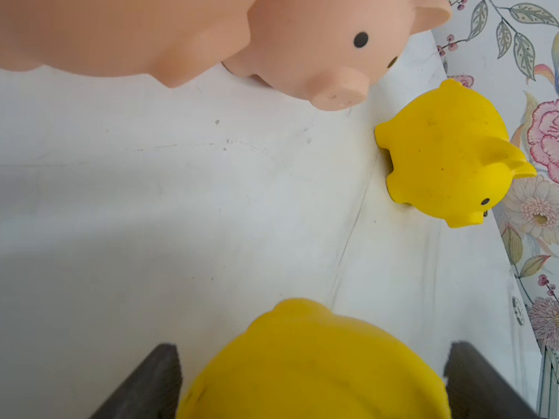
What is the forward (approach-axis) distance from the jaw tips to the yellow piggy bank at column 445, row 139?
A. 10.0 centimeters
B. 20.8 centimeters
B
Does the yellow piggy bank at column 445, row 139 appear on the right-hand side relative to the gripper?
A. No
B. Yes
B
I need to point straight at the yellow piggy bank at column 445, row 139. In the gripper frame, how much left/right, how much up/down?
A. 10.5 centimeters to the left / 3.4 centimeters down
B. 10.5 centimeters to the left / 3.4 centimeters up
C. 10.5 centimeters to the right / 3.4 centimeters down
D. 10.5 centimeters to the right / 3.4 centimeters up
C
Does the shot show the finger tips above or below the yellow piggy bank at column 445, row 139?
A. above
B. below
B
